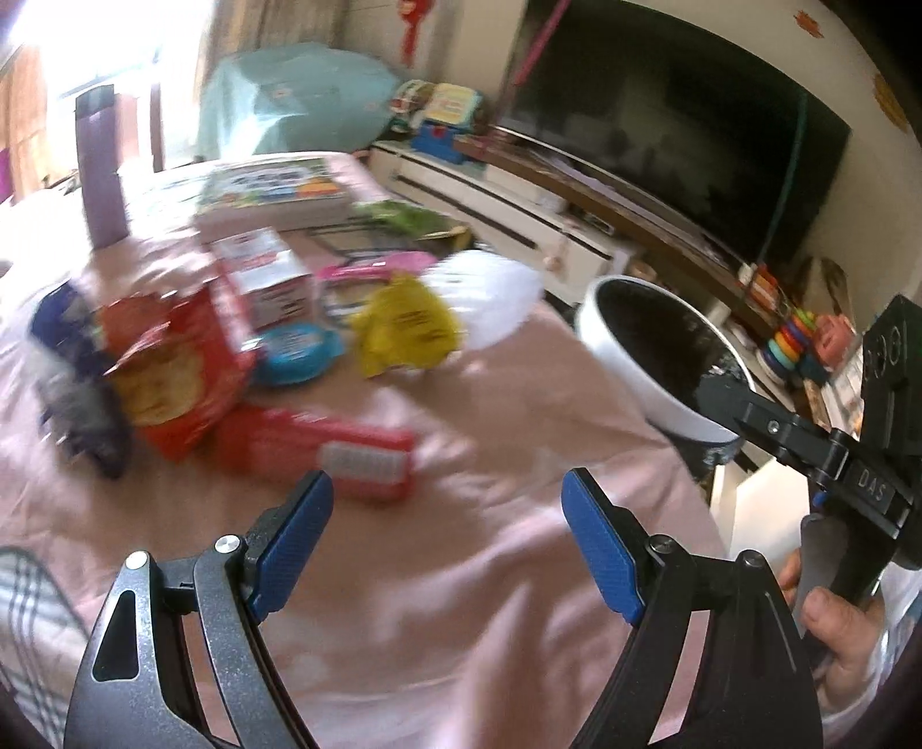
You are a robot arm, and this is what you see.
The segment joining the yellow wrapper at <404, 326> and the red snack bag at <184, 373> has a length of 5 inches.
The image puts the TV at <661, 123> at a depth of 31 inches.
